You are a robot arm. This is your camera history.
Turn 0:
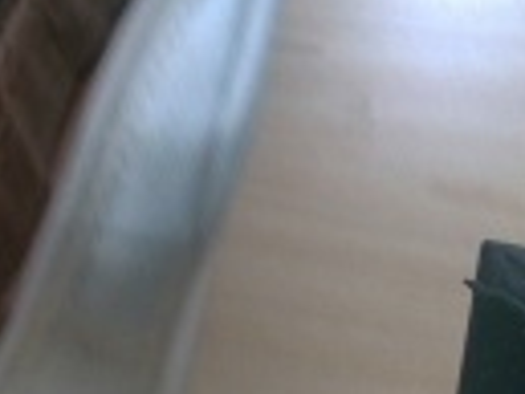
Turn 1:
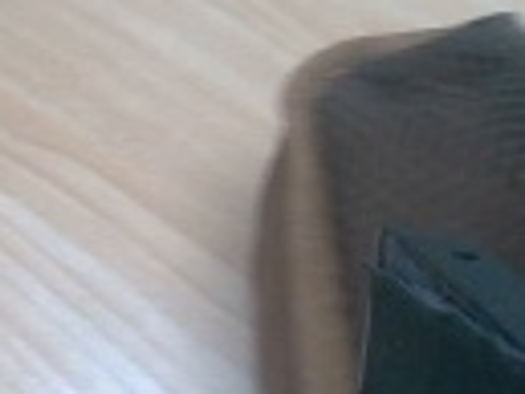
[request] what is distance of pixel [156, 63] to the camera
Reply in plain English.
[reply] Looking through the camera, pixel [156, 63] is about 291 mm away.
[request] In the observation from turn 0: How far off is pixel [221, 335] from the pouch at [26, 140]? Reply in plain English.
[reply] Pixel [221, 335] lies at a distance from the pouch at [26, 140] of about 67 mm.
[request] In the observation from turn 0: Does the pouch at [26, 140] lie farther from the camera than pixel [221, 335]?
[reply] no
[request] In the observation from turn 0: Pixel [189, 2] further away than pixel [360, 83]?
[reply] no
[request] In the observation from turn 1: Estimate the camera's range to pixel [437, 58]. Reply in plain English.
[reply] The z-distance from the camera to pixel [437, 58] is 197 mm.
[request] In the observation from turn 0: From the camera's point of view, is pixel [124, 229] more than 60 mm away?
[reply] yes
